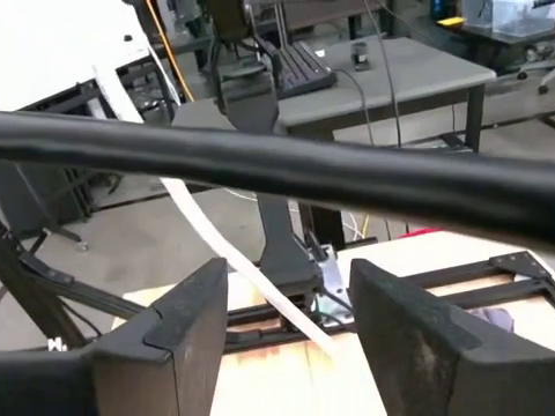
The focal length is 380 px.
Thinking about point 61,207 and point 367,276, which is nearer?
point 367,276

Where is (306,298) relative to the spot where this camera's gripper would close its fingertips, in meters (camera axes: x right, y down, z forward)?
(0.040, 0.119, 0.459)

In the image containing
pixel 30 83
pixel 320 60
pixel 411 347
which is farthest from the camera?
pixel 30 83

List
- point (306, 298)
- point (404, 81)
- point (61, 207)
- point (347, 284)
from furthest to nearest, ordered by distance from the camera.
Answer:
point (61, 207) → point (404, 81) → point (347, 284) → point (306, 298)

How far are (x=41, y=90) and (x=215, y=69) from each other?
226.5 cm

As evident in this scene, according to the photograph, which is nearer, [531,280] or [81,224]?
[531,280]

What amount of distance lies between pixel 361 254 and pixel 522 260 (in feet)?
0.828

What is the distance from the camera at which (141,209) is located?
2607 millimetres

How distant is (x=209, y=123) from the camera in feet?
3.552

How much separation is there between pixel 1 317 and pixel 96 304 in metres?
1.934

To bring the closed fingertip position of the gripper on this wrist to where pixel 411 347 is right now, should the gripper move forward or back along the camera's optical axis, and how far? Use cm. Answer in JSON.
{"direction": "back", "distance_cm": 3.6}

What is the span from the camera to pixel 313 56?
106.8 centimetres

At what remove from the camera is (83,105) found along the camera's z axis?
2626 millimetres

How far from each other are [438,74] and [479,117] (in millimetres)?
1668

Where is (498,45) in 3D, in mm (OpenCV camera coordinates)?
(1033, -761, 1796)

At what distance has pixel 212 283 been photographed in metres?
0.085

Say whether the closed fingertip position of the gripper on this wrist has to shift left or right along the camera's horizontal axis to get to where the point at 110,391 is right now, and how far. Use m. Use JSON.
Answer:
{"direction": "left", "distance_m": 0.021}

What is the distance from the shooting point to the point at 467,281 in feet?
1.991

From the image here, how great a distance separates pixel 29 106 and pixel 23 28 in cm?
44.1

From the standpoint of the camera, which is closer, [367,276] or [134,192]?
[367,276]

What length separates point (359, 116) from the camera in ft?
2.622

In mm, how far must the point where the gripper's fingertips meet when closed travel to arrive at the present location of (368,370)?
481

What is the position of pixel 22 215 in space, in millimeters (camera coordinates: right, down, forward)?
(-1733, 51, 2419)

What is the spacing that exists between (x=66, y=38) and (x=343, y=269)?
243.8 centimetres

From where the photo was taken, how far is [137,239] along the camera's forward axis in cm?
228.5

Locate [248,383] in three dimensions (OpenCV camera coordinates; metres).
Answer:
(-0.044, 0.257, 0.544)

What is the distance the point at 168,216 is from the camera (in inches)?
96.74
